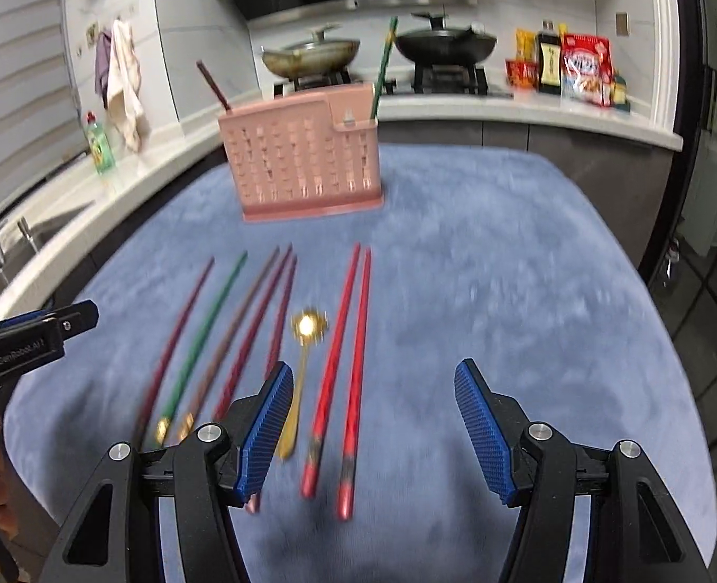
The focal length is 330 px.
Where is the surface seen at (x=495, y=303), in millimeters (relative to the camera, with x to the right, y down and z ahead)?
(110, 10, 250)

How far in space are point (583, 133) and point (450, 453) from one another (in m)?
0.84

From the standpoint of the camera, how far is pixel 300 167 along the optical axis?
1.164 ft

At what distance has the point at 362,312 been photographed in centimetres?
25.8

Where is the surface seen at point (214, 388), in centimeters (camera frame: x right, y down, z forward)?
(-10.6, 7.1, 21.9)

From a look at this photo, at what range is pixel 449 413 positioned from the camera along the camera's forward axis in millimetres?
187

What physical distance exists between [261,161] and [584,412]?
0.40m

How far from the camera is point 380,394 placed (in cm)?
20.4

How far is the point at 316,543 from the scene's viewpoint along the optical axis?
0.14m

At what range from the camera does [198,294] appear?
0.996ft

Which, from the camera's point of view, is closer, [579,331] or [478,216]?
[579,331]

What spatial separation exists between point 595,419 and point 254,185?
41.3cm

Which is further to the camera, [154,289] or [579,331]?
[154,289]

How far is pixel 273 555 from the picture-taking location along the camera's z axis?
13.1cm

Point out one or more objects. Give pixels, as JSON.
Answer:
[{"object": "gold spoon", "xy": [300, 381]}]

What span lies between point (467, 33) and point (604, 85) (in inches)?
21.48

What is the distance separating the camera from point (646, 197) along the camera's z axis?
0.67 m

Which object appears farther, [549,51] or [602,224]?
[549,51]
